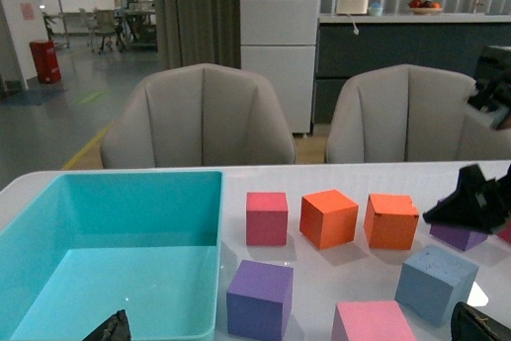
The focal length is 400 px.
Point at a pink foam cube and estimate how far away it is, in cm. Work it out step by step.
Location: (267, 208)
Edges: (266, 192), (266, 245)
Size in the image = 245 - 192 = 53 px
Actual size ≈ 7.9 cm
Distance = focal length × actual size / size in the image = 400 × 7.9 / 53 = 59.6 cm
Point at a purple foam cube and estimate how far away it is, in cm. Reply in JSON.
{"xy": [463, 238], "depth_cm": 55.5}
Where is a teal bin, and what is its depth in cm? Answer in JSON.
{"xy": [104, 243], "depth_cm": 58.7}
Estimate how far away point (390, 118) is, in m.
1.027
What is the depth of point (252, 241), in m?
0.576
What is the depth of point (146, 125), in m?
1.011
